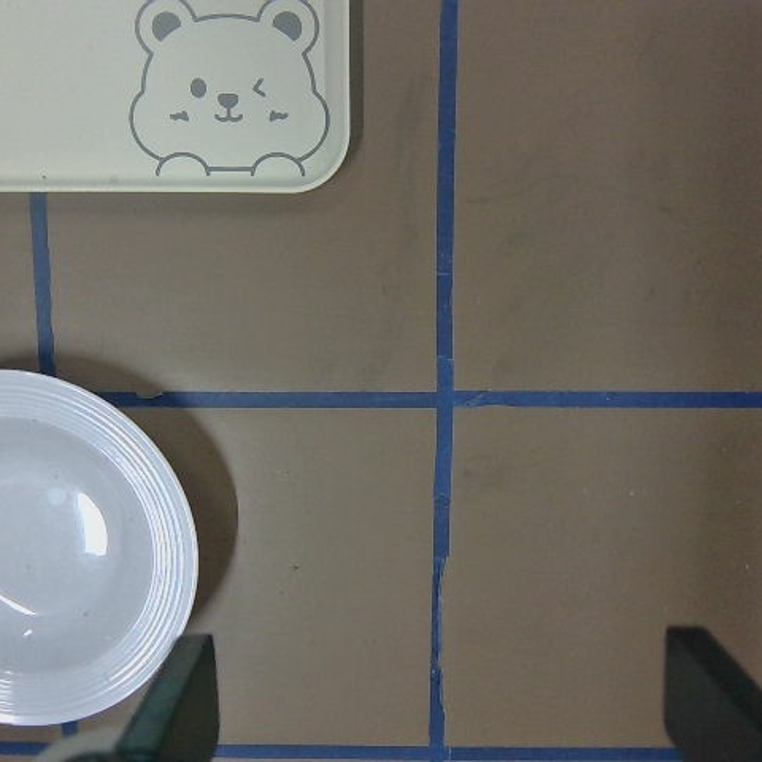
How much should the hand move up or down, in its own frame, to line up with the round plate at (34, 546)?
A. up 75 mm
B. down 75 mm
B
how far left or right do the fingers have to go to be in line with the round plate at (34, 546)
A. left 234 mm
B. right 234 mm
A
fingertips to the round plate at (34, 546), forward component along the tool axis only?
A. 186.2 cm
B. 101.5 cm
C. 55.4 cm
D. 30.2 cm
D
